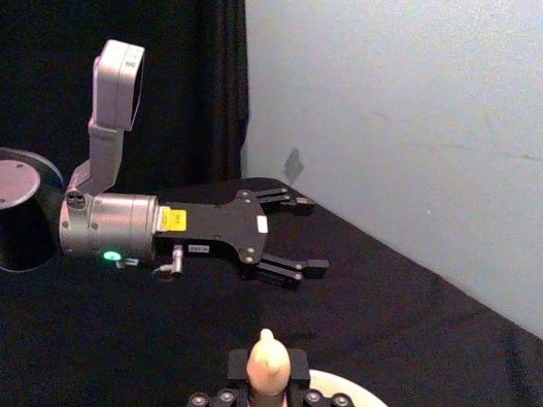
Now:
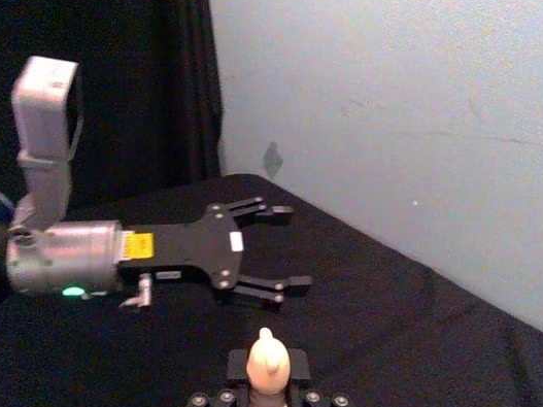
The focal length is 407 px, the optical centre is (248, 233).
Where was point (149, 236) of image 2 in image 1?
[184, 212]
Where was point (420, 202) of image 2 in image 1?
[433, 211]
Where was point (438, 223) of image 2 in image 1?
[448, 231]
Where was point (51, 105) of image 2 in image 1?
[122, 81]
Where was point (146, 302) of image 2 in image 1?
[178, 270]
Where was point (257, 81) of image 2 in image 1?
[284, 90]
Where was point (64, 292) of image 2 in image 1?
[104, 255]
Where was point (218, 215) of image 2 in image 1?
[247, 200]
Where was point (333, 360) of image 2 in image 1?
[340, 345]
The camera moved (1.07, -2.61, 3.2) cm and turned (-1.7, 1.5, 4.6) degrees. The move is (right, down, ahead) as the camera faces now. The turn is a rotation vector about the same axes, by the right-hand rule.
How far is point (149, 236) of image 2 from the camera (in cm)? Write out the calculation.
Same point in image 1: (184, 212)
Lens distortion: small
With the camera's turn undone = (184, 212) rotated by (1.7, -1.5, -4.6) degrees = (171, 205)
Disparity in y = 205 - 236 = -31 px
Pixels from centre = 205 - 233 = -28 px
Depth = (focal length × move down - pixels from centre × move ahead) / disparity = (407 × (-2.61) - (-28) × 3.2) / (-31) = (-1062.27 - (-89.6)) / (-31) = -972.67 / (-31) = 31.4 cm
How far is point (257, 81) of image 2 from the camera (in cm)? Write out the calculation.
Same point in image 1: (284, 90)
Lens distortion: small
With the camera's turn undone = (284, 90) rotated by (1.7, -1.5, -4.6) degrees = (261, 75)
Disparity in y = 75 - 81 = -6 px, too small to triangulate
Estimated depth ≈ 74.9 cm
